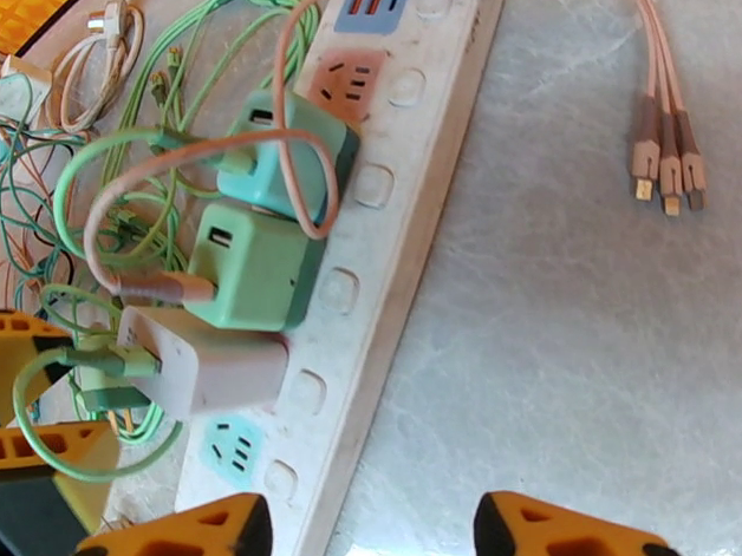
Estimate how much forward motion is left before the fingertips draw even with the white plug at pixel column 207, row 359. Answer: About 67 mm.
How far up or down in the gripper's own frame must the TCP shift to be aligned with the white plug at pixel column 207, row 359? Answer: Down: 21 mm.
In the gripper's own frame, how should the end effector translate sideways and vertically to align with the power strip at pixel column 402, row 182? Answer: Right: 9 mm, up: 22 mm.
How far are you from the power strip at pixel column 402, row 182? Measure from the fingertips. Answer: About 122 mm.
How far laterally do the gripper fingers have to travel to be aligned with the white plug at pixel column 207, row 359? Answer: Left: 58 mm.
